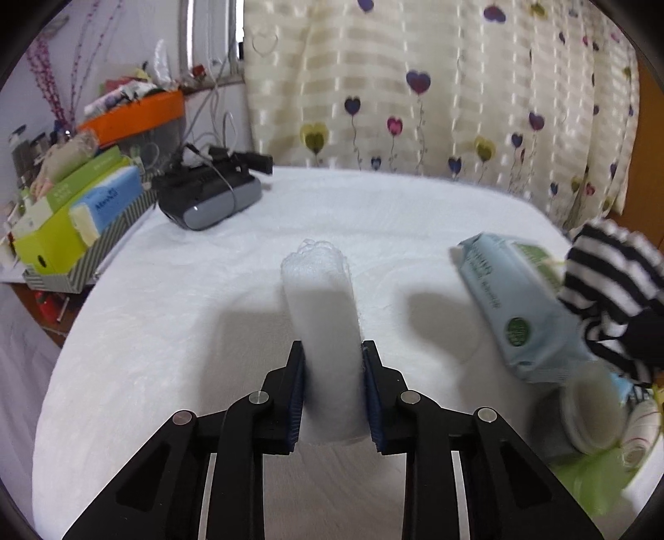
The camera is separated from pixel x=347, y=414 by 94 mm.
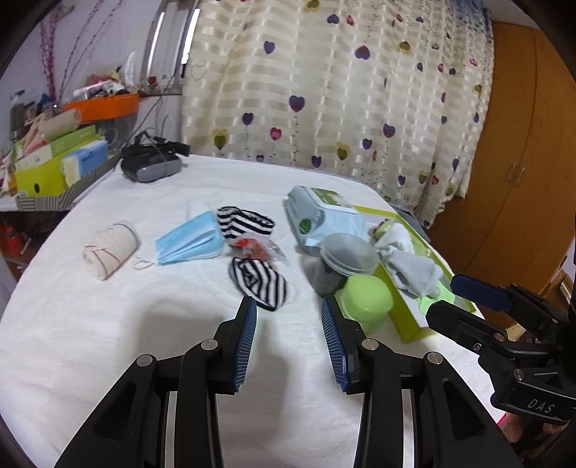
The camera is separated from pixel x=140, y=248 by 251 mm.
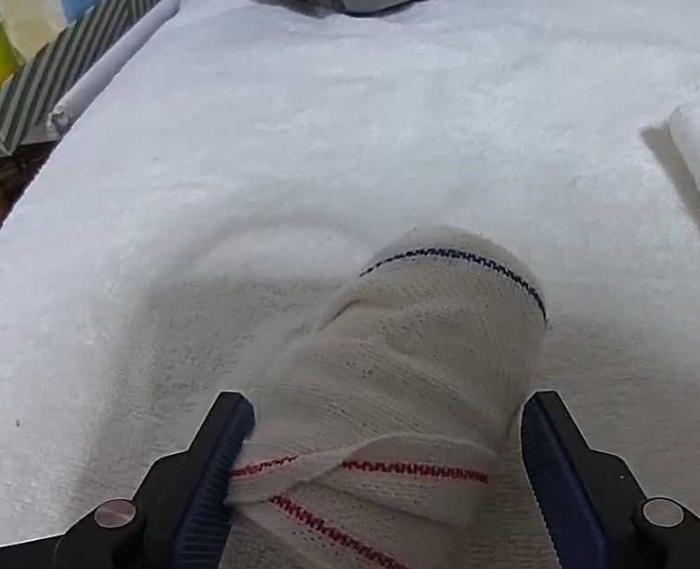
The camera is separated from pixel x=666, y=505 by 73 mm.
